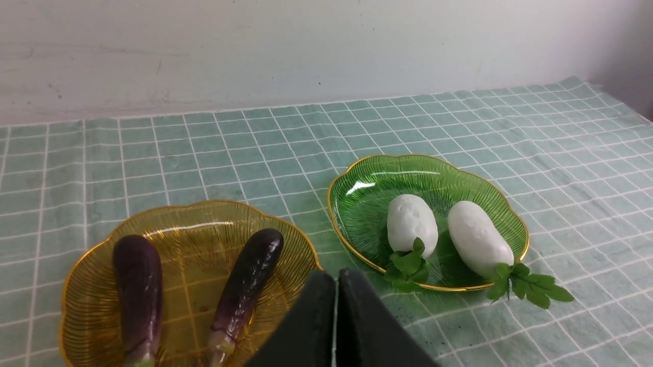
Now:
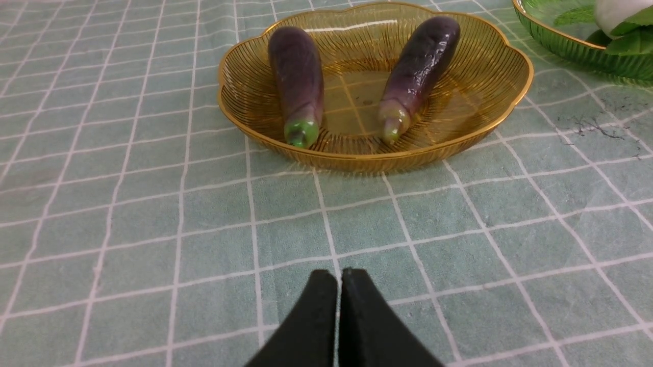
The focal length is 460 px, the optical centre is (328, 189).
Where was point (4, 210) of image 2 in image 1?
out of view
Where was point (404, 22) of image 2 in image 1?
[241, 224]
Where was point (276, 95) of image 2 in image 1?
[119, 300]
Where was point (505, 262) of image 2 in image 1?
out of view
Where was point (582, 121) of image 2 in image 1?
hidden
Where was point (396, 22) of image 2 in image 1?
[234, 224]
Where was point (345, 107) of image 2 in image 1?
[183, 315]
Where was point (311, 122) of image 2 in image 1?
[146, 362]
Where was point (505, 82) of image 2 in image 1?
hidden
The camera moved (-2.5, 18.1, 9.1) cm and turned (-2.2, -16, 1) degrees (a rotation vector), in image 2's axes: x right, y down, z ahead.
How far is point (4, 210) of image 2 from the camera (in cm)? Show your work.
In image 1: out of view, so can't triangulate
Estimated depth ~ 33.0 cm
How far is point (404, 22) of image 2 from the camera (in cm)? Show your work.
In image 1: (241, 224)
Lens distortion: small
Corrected for the turn = (241, 224) rotated by (2.2, 16, -1) degrees = (371, 206)
Parallax in y = 206 - 22 = 184 px
Pixels from centre = 206 - 189 = 17 px
Depth = (focal length * move down - pixels from centre * move ahead) / parallax = (460 * 18.1 - 17 * 9.1) / 184 = (8326 - 154.7) / 184 = 8171.3 / 184 = 44.4 cm
